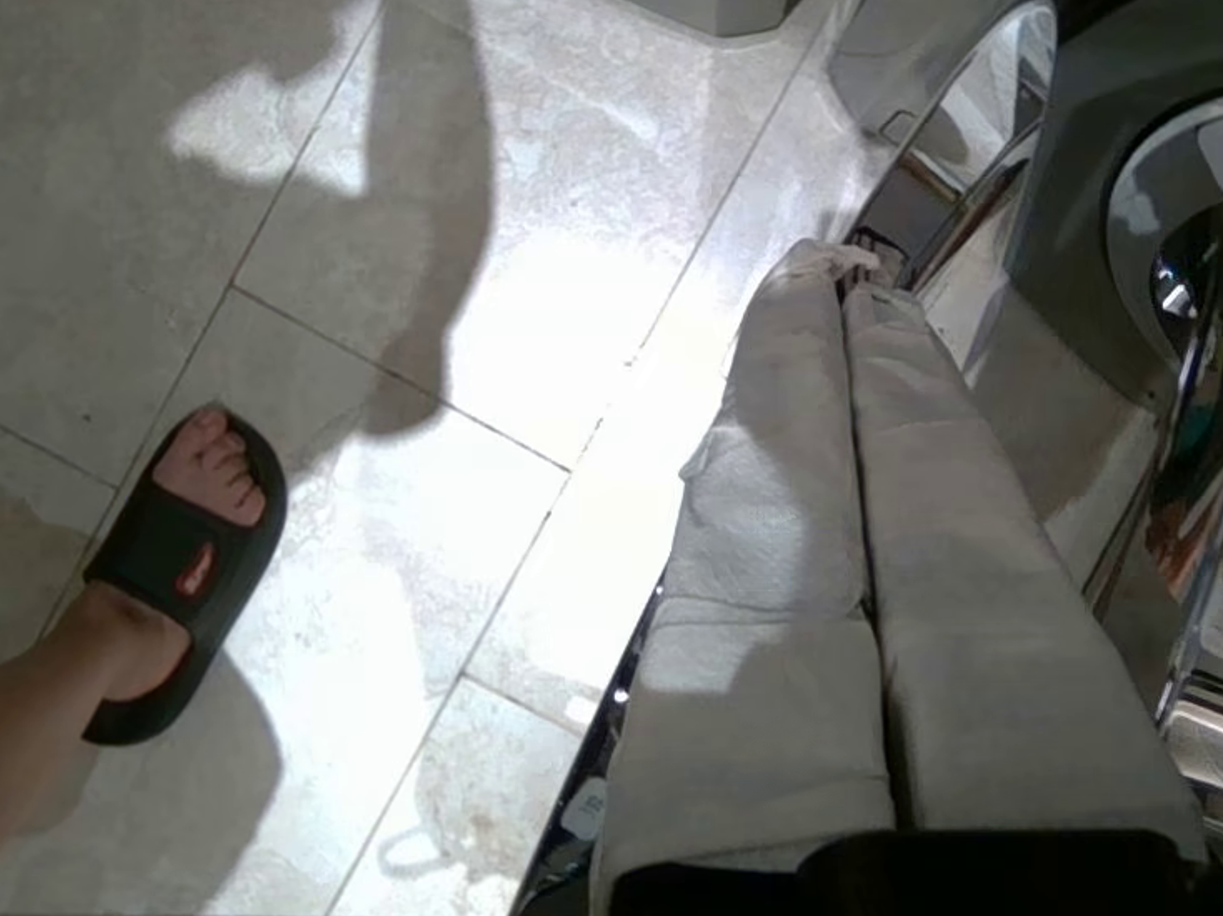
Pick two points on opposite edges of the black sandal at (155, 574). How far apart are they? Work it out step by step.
Physical size ~ 13.6 cm
Edges: (104, 545), (234, 620)
Apparent size = sqrt((234 - 104)**2 + (620 - 545)**2) = 150 px
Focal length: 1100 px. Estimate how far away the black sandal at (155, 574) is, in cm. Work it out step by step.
Depth = focal length * physical size / apparent size = 1100 * 13.6 / 150 = 99.7 cm
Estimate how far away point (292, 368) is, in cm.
110.1
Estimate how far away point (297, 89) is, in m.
1.112
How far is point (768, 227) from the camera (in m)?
1.069
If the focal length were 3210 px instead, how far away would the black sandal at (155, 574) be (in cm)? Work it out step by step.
Depth = focal length * physical size / apparent size = 3210 * 13.6 / 150 = 291.0 cm
